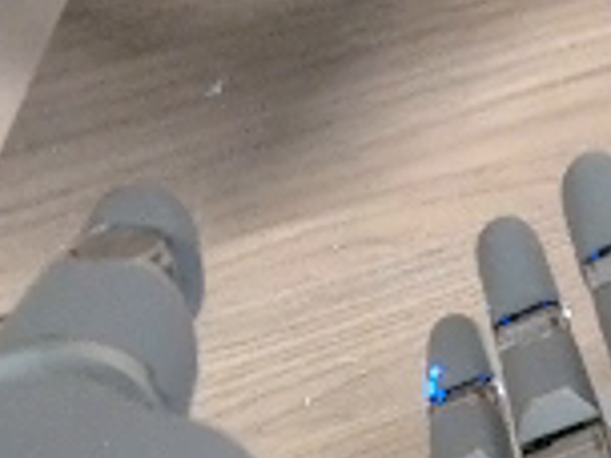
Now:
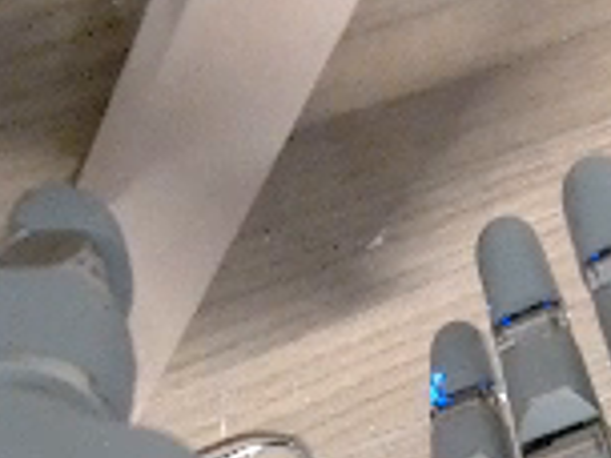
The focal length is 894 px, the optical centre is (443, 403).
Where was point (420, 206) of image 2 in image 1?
[269, 53]
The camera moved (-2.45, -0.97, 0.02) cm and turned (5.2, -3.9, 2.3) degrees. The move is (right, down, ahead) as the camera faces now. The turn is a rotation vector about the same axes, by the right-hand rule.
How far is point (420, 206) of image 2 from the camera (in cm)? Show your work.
Match in image 1: (269, 53)
Lens distortion: small, but non-square pixels can throw off triangulation
Depth ≈ 21.2 cm
